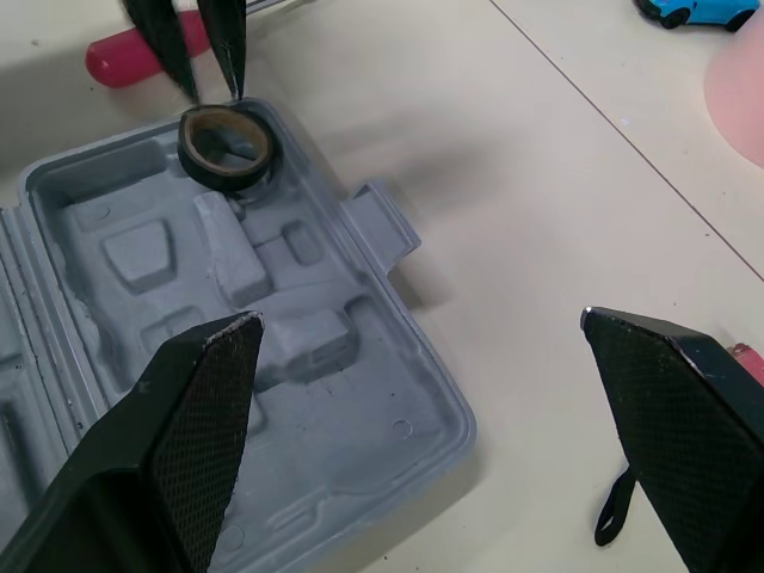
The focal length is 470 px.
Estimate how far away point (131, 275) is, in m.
0.202
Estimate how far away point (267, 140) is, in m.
0.233
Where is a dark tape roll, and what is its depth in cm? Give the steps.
Pixel: (203, 122)
Edges: (178, 149), (273, 149)
Apparent size = 273 - 178 = 95 px
Real size ≈ 4.4 cm
Depth = focal length * real size / apparent size = 470 * 4.4 / 95 = 21.8 cm
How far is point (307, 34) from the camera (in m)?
0.300
